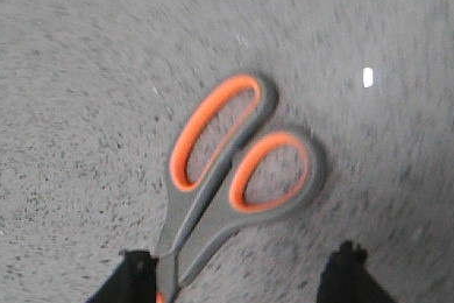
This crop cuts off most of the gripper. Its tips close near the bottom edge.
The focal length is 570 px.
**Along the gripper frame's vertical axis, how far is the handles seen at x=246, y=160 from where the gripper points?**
The up/down offset of the handles seen at x=246, y=160 from the tool axis, in the gripper's own frame, is 3.4 cm down.

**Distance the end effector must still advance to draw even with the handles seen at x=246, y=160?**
14.6 cm more.

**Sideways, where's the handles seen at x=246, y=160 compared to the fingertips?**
Roughly 0.6 cm right for the handles seen at x=246, y=160.

